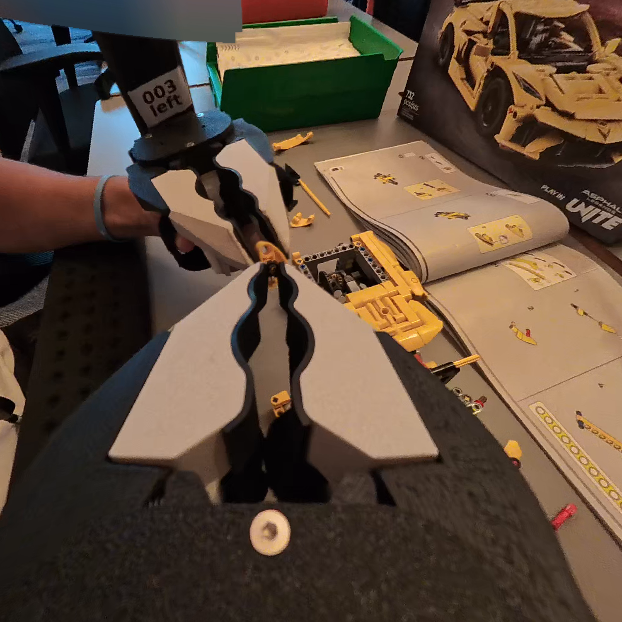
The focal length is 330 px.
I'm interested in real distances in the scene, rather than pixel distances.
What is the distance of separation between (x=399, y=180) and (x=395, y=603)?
505 millimetres

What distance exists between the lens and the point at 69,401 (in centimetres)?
24.7

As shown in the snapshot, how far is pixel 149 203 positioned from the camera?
181 mm

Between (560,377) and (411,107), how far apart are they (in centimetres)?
47.8

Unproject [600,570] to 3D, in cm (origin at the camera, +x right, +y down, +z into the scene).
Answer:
(18.0, 16.4, 23.9)

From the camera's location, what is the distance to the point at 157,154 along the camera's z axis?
20.4 centimetres

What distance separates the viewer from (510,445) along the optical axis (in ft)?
0.89

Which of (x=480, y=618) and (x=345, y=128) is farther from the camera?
(x=345, y=128)

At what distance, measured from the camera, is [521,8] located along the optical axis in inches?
15.99

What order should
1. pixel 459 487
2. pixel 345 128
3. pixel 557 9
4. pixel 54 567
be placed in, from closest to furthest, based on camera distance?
pixel 54 567 → pixel 459 487 → pixel 557 9 → pixel 345 128

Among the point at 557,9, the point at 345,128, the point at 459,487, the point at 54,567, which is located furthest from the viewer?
the point at 345,128

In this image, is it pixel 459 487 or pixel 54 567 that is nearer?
pixel 54 567

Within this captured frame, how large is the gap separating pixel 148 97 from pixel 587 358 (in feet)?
1.37

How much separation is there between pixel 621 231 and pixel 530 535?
1.586 ft

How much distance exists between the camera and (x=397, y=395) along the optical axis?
0.260ft

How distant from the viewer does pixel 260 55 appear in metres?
0.60

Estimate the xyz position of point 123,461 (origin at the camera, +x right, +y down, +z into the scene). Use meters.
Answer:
(-0.036, 0.028, 0.061)

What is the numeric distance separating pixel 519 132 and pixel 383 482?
1.750 feet

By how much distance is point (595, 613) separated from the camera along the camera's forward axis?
0.742ft

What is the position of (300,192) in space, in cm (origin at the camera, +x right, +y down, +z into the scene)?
(-2.0, -16.8, 46.3)

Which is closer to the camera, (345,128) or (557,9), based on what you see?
(557,9)

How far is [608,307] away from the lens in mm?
366

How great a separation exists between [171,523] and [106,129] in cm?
69.9
